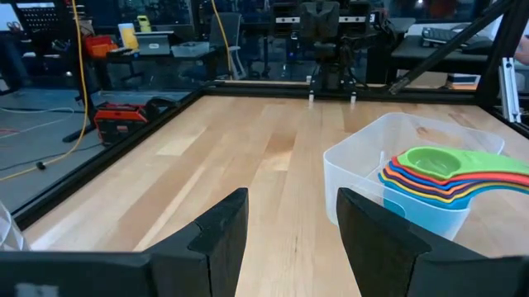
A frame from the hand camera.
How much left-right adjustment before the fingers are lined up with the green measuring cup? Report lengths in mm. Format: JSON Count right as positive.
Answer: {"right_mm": 180}
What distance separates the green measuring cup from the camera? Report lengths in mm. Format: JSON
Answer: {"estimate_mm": 288}
